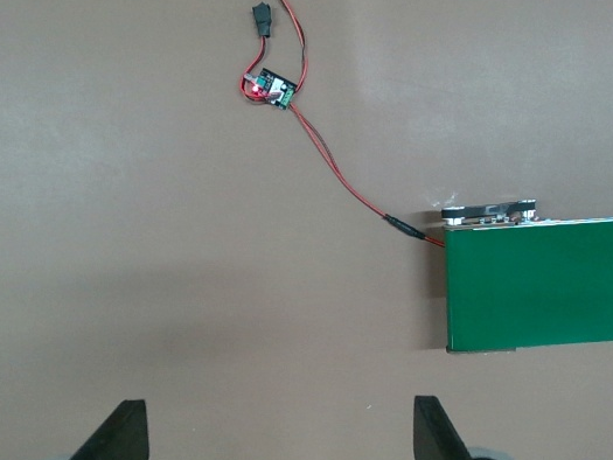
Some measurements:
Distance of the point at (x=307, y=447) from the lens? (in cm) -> 63.7 cm, roughly.
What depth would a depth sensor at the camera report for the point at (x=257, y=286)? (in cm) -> 61.1 cm or so.
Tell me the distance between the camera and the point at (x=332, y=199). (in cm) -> About 59.5 cm from the camera.
